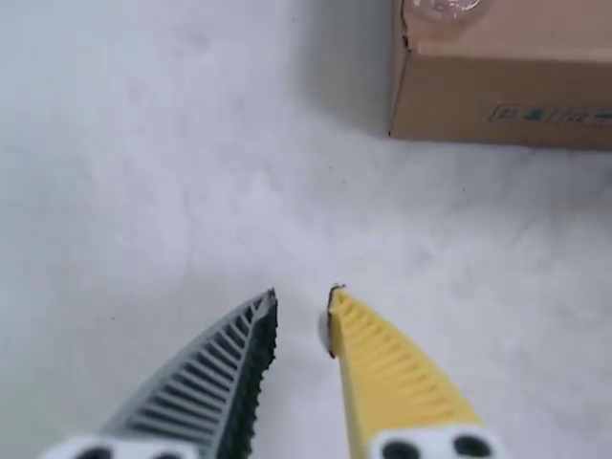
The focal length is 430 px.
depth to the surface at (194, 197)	6.7 inches
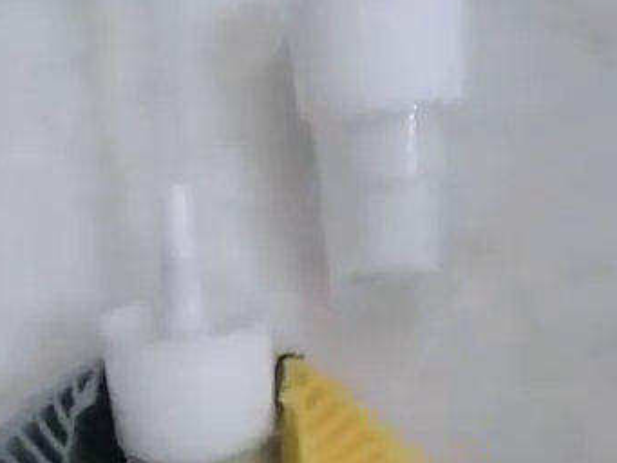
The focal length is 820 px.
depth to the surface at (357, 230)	4.7 inches
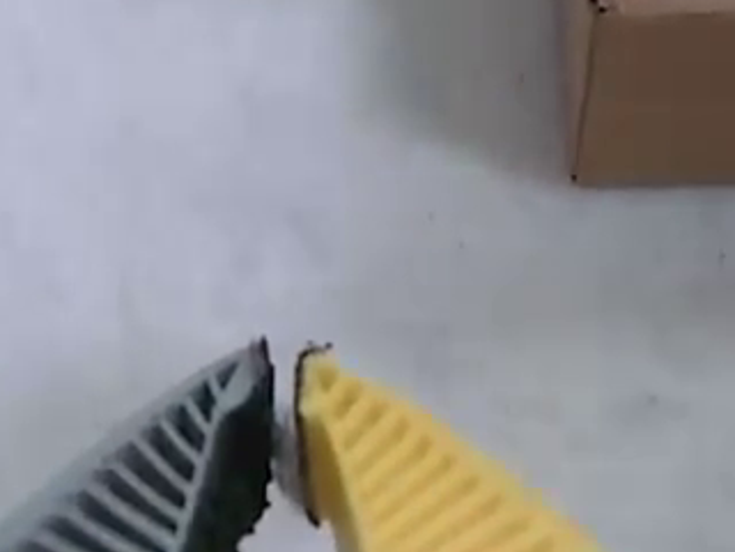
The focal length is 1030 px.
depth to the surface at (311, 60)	8.0 inches
